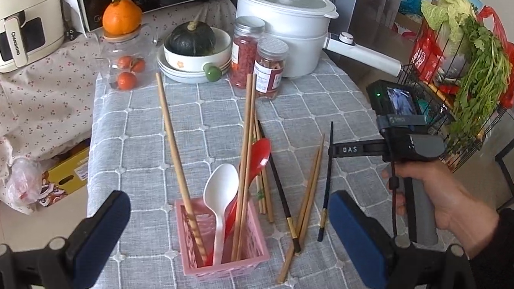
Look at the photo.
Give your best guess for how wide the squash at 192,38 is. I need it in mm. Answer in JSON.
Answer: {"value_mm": 103}
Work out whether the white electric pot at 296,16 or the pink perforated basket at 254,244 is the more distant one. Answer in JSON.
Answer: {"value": "white electric pot"}
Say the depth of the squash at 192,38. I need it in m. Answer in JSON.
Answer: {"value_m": 0.448}
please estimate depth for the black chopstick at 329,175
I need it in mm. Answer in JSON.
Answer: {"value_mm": 351}
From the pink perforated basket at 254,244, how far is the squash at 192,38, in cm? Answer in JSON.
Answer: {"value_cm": 39.0}
